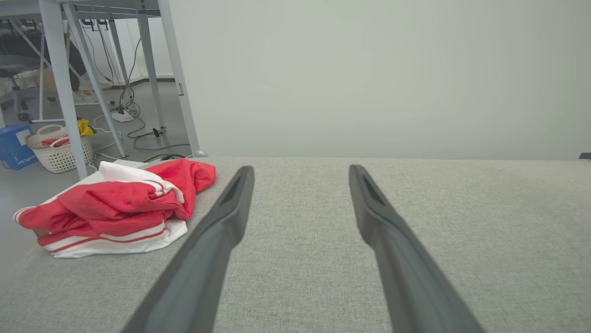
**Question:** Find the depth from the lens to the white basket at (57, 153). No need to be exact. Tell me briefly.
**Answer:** Roughly 109 centimeters from the viewpoint.

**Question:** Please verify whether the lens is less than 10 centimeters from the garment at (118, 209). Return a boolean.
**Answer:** False

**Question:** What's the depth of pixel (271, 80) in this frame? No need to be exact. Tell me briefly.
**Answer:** About 63 centimeters from the camera.

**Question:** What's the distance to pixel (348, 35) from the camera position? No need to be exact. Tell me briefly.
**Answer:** Maybe 56 centimeters.

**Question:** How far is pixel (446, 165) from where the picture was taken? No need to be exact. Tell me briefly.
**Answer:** Somewhere near 45 centimeters.

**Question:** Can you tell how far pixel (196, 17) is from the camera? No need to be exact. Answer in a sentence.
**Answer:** Pixel (196, 17) sits about 56 centimeters away.

